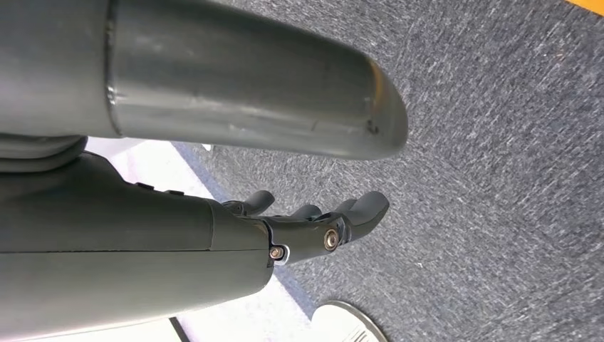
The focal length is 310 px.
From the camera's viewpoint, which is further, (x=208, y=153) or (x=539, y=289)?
(x=208, y=153)

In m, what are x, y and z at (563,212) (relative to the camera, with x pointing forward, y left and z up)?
(0.493, -0.426, -0.061)

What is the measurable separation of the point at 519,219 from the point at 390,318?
0.434 meters

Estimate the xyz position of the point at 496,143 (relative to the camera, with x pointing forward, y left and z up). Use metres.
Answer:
(0.531, -0.342, 0.055)

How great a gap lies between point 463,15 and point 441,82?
11.2cm

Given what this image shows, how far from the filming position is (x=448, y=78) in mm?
556

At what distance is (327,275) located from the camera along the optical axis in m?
0.945

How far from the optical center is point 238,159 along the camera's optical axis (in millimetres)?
1108

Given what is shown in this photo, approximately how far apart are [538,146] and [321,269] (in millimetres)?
661

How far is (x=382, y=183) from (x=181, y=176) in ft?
3.621

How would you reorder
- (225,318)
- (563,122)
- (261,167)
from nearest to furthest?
(563,122), (261,167), (225,318)

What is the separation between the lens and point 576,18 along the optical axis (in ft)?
1.391

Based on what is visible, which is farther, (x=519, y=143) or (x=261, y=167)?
(x=261, y=167)

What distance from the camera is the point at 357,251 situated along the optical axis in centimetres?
83.1

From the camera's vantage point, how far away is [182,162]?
1455mm

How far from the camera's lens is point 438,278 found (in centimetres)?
68.4

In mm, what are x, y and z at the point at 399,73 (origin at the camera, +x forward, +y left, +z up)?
(616, -199, 204)

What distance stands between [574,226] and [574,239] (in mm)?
22

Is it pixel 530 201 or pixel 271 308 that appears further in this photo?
pixel 271 308

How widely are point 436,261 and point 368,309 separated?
284 millimetres

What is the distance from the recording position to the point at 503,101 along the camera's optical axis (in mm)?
508

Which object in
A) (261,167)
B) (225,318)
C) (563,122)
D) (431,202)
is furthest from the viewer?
(225,318)

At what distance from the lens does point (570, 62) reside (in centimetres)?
44.0
